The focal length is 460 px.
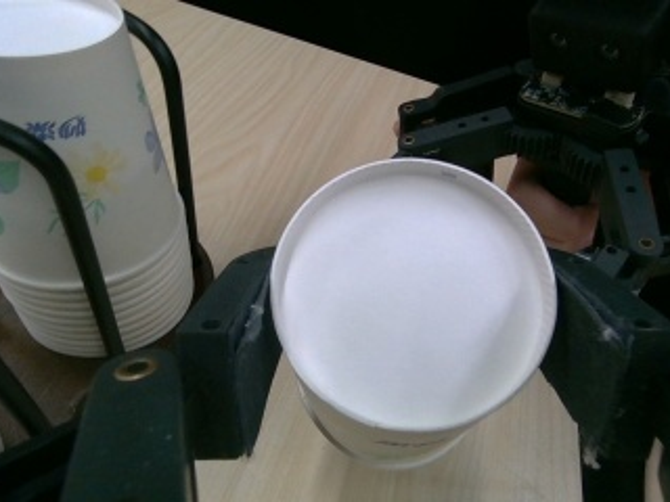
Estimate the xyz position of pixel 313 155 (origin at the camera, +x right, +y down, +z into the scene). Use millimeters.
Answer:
(-16, -72, 348)

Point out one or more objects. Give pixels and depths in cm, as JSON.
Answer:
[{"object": "cup", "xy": [417, 283], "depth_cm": 8.5}]

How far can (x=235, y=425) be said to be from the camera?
73 millimetres

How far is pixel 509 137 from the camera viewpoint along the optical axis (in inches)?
7.27

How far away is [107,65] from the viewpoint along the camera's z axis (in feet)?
0.430

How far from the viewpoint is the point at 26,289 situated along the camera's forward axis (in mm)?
167

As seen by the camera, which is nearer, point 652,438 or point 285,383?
point 652,438

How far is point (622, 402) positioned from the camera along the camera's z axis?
0.068 metres

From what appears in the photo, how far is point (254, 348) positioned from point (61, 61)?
96 mm

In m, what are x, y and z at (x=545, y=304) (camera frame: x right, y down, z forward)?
(0.039, 0.010, 0.081)

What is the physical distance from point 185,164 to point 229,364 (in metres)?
0.147

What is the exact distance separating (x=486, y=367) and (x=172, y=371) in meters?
0.052

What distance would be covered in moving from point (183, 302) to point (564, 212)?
0.178 metres

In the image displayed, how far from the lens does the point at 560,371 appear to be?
0.085 m

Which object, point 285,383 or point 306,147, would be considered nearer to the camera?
point 285,383

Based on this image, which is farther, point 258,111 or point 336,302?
point 258,111

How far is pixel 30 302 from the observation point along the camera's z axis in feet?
0.569

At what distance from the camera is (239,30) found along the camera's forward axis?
1.544 ft
